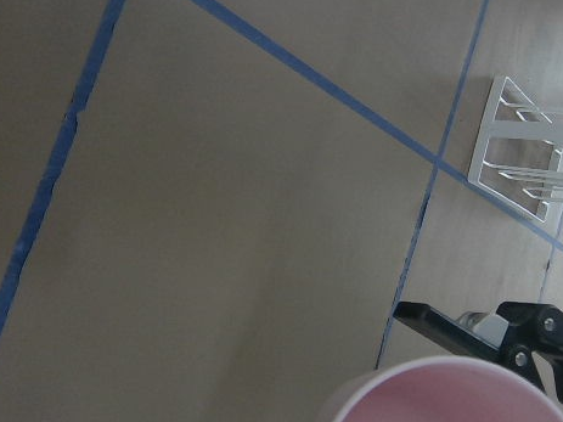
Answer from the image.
I'd like to know how much farther pixel 443,17 is than pixel 377,376 from where the camera is. In mm, please. Reply in plain English.
In this image, pixel 443,17 is behind pixel 377,376 by roughly 364 mm.

Does the camera see pixel 400,45 from a shorter distance than pixel 49,11? Write 1 for yes and 0 for no.
0

the camera and pixel 364,140 less than 290 mm apart? Write 1 for yes and 0 for no.
0

What's the range from the camera to pixel 180,134 (mm)? Reply in plain English.
From the lens, pixel 180,134 is about 375 mm away.

How far is pixel 266,342 from me, looking through this camera (mm)? Reply in plain English.
The range from the camera to pixel 266,342 is 469 mm.

How far is pixel 180,134 from pixel 49,11 (mm)? Reply in plain English.
The distance separating pixel 180,134 and pixel 49,11 is roughly 109 mm.

What's the distance between pixel 400,45 and pixel 377,376 (mm)? Reply in plain English.
The distance separating pixel 400,45 and pixel 377,376 is roughly 395 mm.

